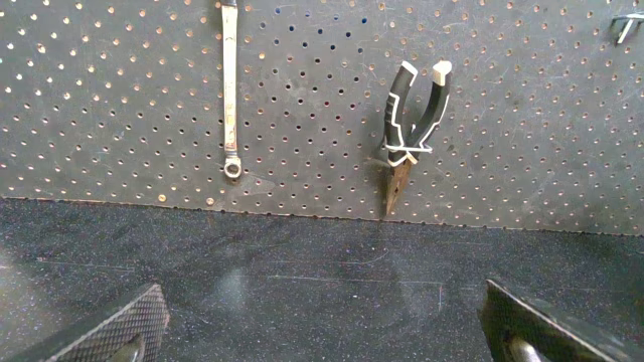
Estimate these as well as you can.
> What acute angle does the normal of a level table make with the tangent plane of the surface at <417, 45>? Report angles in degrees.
5 degrees.
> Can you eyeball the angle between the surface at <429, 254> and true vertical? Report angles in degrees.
90 degrees.
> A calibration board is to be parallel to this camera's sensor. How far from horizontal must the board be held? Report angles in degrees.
60 degrees.
